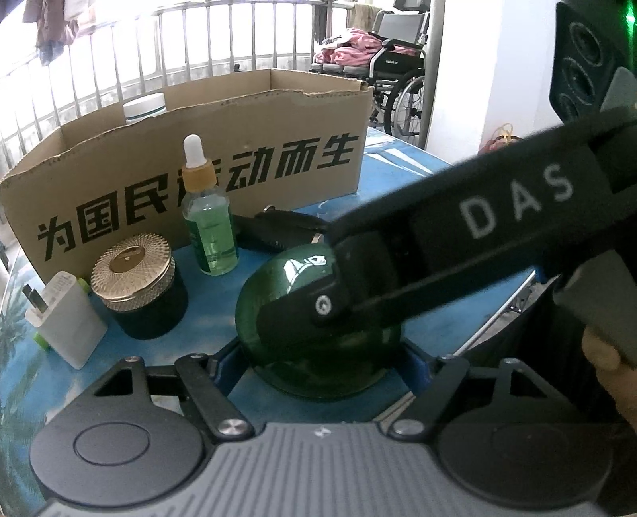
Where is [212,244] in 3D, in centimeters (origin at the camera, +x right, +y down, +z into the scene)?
(-7.3, -1.7, 18.8)

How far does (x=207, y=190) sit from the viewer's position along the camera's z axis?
0.17 meters

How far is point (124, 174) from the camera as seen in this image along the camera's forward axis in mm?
158

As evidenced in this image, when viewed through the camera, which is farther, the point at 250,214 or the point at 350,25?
the point at 350,25

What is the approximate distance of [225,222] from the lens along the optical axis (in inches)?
7.29

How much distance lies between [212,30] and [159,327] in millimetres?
1971

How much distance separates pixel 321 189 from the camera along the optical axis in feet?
0.87

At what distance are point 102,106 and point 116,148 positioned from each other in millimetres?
1858

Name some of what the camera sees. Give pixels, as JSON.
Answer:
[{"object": "white charger", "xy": [63, 319]}]

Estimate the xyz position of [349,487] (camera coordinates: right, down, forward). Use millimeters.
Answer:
(5, 41, 45)

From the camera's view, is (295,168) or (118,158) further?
(295,168)

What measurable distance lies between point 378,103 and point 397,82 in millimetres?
157

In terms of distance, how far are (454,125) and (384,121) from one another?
39.9 cm

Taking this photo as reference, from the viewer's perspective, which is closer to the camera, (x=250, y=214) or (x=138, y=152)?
(x=138, y=152)

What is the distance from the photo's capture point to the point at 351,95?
0.21 metres

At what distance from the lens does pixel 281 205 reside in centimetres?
25.3

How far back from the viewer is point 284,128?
202 mm

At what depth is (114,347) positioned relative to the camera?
0.16m
